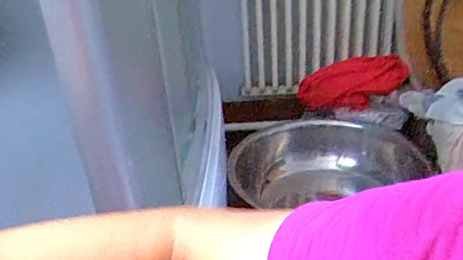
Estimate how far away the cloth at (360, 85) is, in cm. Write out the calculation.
Endpoints: (298, 87), (405, 80)
Physical size ≈ 33.6 cm
Apparent size = √((405 - 298)² + (87 - 80)²) = 107 px
Focal length ≈ 490 px
Distance from the camera = focal length · physical size / apparent size = 490 · 33.6 / 107 = 153.9 cm
